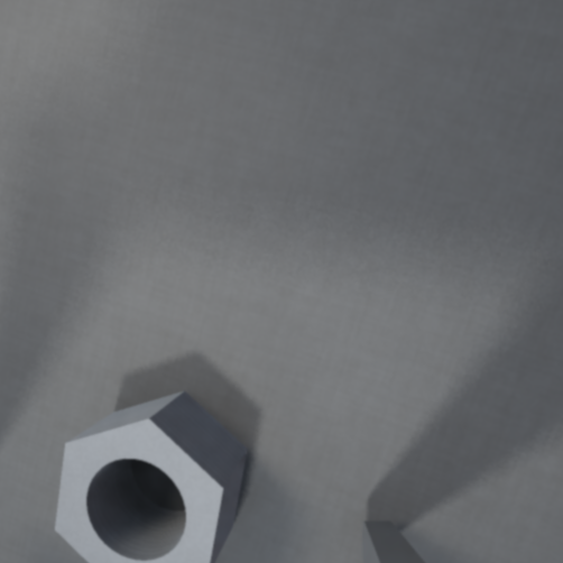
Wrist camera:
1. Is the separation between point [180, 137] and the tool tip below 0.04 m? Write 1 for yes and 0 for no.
0
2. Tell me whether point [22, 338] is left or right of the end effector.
Left.
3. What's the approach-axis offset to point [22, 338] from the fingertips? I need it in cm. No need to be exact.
2 cm.
